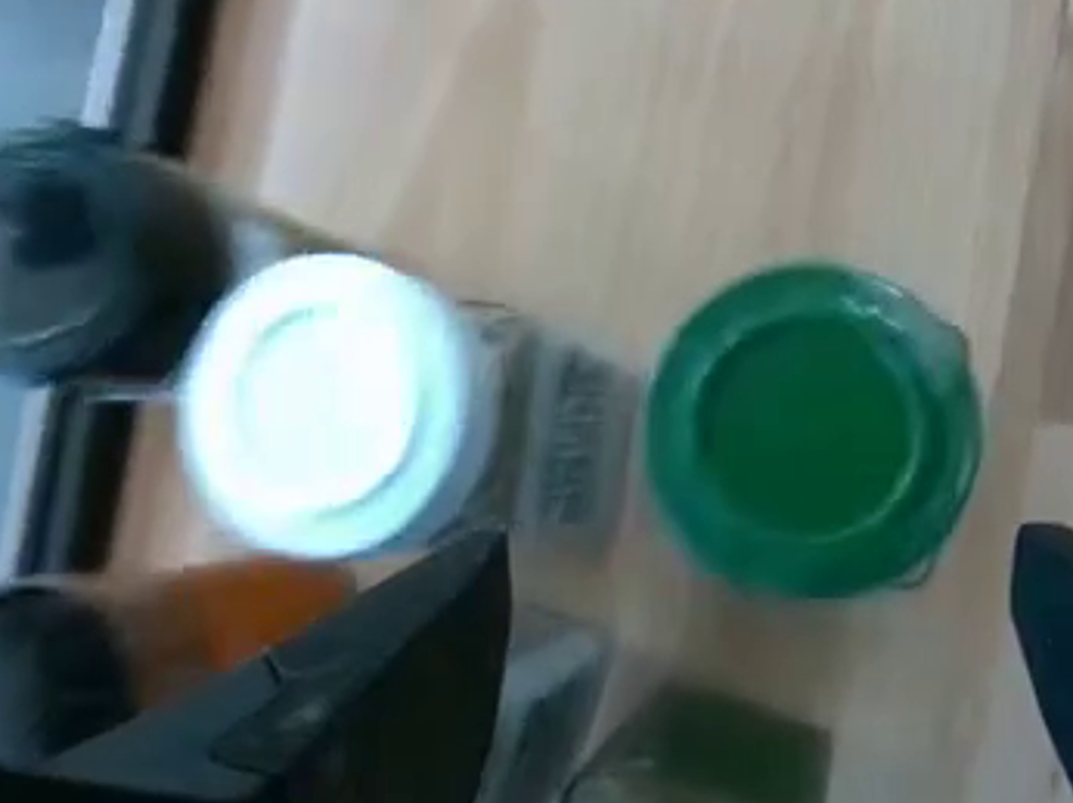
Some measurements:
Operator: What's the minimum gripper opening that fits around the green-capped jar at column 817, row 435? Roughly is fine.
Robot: around 4 cm
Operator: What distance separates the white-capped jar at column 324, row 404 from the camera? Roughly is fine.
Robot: around 14 cm
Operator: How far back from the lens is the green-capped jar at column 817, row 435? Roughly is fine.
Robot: around 13 cm
